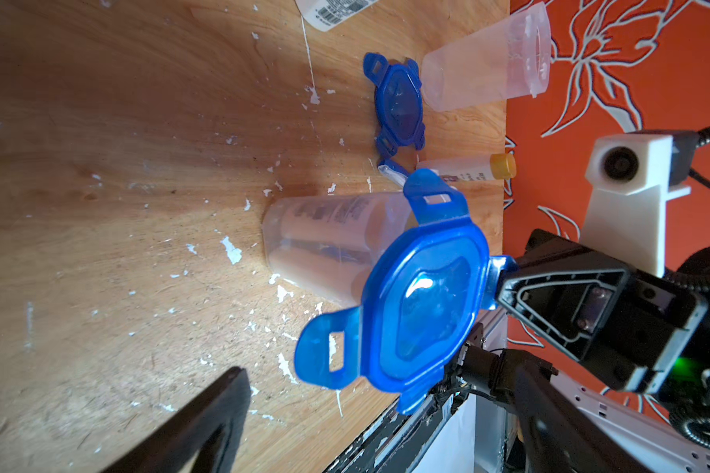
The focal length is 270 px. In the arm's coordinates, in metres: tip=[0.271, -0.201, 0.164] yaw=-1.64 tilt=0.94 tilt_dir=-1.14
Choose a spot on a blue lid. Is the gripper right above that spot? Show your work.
Blue lid: at (433, 278)
Where the gripper would land: (344, 359)
Offset right in the image ~ 0.037 m
Offset up in the image ~ 0.027 m
Image right, in the arm's axes = (cos(yaw), sin(yaw)) = (cos(-1.64), sin(-1.64)) = (-0.069, -0.998)
Image up, in the arm's axes = (-sin(yaw), cos(yaw)) = (0.998, -0.069)
Move = offset right * image right + offset up * image up = 0.037 * (-0.069, -0.998) + 0.027 * (0.998, -0.069) = (0.024, -0.039) m
New position = tip + move = (0.271, -0.201) + (0.024, -0.039) = (0.295, -0.240) m
Length of the move = sqrt(0.024**2 + (-0.039)**2) = 0.046 m
Lined up (within 0.02 m)? 0.046 >= 0.02, so no
